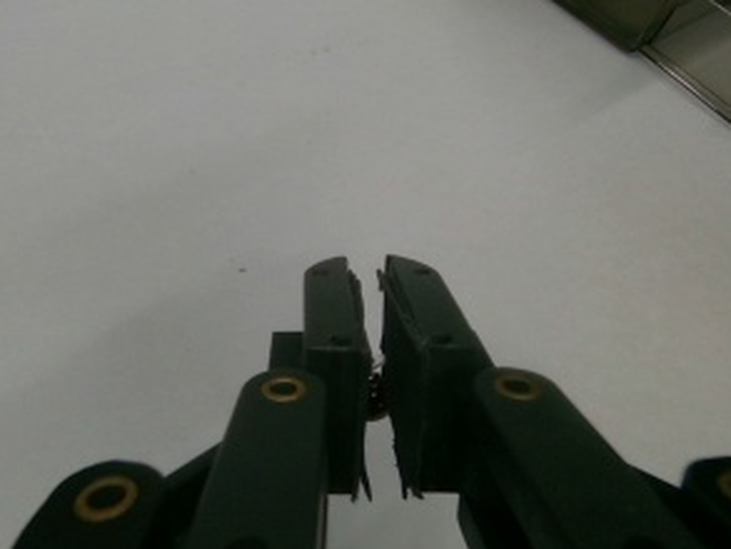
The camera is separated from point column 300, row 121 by 20.3 centimetres.
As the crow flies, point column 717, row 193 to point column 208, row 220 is 18.5 centimetres.
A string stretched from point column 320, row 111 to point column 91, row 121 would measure 8.6 centimetres.
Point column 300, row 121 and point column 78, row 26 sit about 10.7 centimetres from each other.
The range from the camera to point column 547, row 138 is 21.5 centimetres.
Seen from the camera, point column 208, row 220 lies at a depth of 17.5 centimetres.
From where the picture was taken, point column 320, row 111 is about 20.8 centimetres away.
